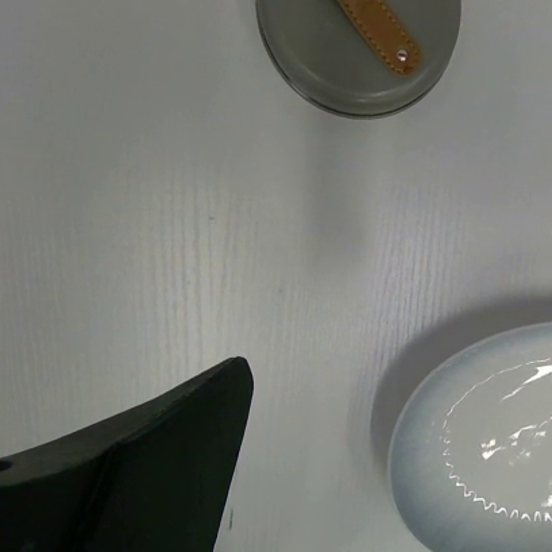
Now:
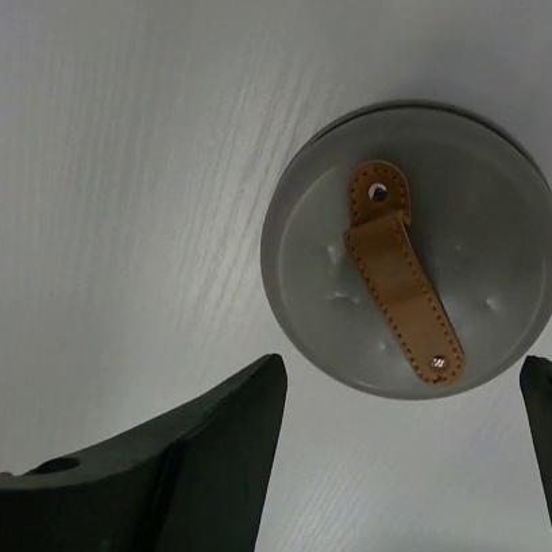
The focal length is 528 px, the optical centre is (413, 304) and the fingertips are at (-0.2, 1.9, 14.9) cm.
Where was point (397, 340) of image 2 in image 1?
[369, 43]
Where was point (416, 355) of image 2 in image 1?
[386, 53]
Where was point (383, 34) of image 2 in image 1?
out of view
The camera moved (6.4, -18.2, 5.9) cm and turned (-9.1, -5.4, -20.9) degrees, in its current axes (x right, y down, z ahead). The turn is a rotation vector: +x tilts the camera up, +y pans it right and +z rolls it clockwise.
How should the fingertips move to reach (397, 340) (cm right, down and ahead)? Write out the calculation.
Same point in image 1: (369, 43)
Lens distortion: small
Without the rotation = (369, 43) rotated by (9.1, 5.4, 20.9) degrees = (538, -60)
Shift in y = -60 - 340 = -400 px
Pixels from centre = -60 - 304 = -364 px
Depth = (focal length * move down - pixels from centre * move ahead) / shift = (528 * (-18.2) - (-364) * 5.9) / (-400) = (-9609.6 - (-2147.6)) / (-400) = -7462 / (-400) = 18.7 cm
Right of the camera = (x - centre x) * depth / focal length = (397 - 413) * 18.7 / 528 = -0.6 cm
Down from the camera = (y - centre y) * depth / focal length = (340 - 304) * 18.7 / 528 = 1.3 cm
From the fingertips = (right, down, depth) - fingertips = (-0.6, 1.3, 18.7) - (-0.2, 1.9, 14.9) = (-0.4, -0.6, 3.8) cm
Between the fingers? no
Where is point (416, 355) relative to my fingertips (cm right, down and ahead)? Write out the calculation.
Same point in image 1: (386, 53)
Lens distortion: small
Without the rotation = (386, 53) rotated by (9.1, 5.4, 20.9) degrees = (552, -43)
Shift in y = -43 - 355 = -398 px
Pixels from centre = -43 - 304 = -347 px
Depth = (focal length * move down - pixels from centre * move ahead) / shift = (528 * (-18.2) - (-347) * 5.9) / (-398) = (-9609.6 - (-2047.3)) / (-398) = -7562.3 / (-398) = 19.0 cm
Right of the camera = (x - centre x) * depth / focal length = (416 - 413) * 19.0 / 528 = 0.1 cm
Down from the camera = (y - centre y) * depth / focal length = (355 - 304) * 19.0 / 528 = 1.8 cm
From the fingertips = (right, down, depth) - fingertips = (0.1, 1.8, 19.0) - (-0.2, 1.9, 14.9) = (0.3, -0.1, 4.1) cm
Between the fingers? no
